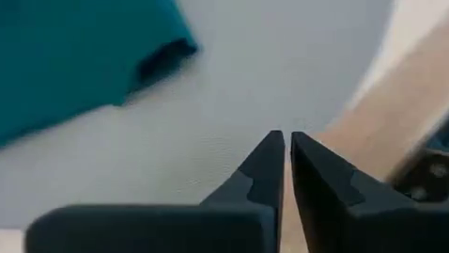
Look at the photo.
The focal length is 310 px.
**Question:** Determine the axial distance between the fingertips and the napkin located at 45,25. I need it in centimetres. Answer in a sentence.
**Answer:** Depth-wise, along the approach, the napkin located at 45,25 lies in front of the fingers by 5.7 centimetres.

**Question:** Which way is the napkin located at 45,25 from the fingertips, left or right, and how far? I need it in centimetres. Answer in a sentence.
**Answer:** Laterally, the napkin located at 45,25 lies away from the gripper tips by 12.0 centimetres left.

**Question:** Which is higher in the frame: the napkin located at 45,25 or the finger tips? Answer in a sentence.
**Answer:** The napkin located at 45,25 is higher in the frame.

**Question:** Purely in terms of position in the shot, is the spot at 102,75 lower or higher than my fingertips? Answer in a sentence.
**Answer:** In the shot, the spot at 102,75 appears higher than the fingertips.

